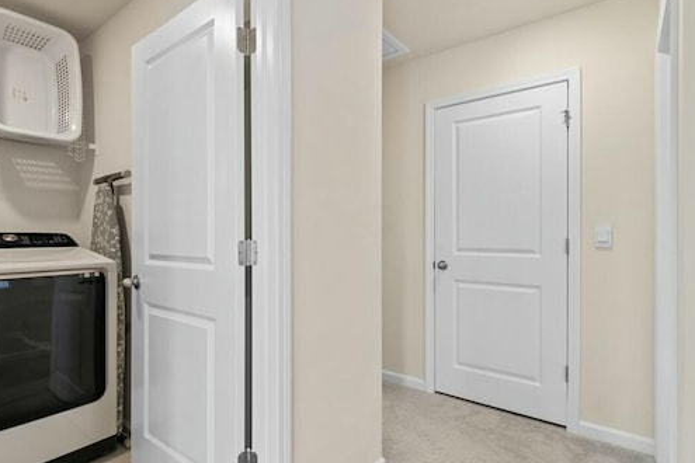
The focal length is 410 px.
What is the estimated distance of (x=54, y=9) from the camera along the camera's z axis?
223 cm

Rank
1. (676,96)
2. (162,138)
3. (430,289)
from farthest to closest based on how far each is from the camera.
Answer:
(430,289) → (162,138) → (676,96)

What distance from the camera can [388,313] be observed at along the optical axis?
313 cm

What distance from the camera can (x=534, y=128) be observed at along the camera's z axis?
8.29 feet

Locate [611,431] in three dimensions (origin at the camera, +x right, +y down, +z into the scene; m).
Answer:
(1.41, 1.07, 2.24)

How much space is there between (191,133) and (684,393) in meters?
1.79

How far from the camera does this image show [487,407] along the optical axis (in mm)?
2661

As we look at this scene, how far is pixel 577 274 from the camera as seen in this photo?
2368 mm

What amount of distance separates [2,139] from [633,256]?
11.7 feet

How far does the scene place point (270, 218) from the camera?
1.33 metres

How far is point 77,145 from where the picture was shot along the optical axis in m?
2.31

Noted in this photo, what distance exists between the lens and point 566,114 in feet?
7.89

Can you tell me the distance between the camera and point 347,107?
1688mm

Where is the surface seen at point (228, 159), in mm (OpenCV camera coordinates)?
(-410, -246, 1374)

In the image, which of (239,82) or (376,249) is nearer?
(239,82)

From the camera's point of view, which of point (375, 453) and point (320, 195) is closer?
point (320, 195)

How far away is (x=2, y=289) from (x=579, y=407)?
293 centimetres

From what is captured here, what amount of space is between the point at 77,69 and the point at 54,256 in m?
1.12

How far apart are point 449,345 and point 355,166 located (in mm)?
1667

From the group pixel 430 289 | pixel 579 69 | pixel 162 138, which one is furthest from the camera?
pixel 430 289

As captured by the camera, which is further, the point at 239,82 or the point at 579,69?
the point at 579,69

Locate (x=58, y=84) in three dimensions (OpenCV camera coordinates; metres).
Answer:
(-1.74, -0.88, 2.37)

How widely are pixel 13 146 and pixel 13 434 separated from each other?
1.62m
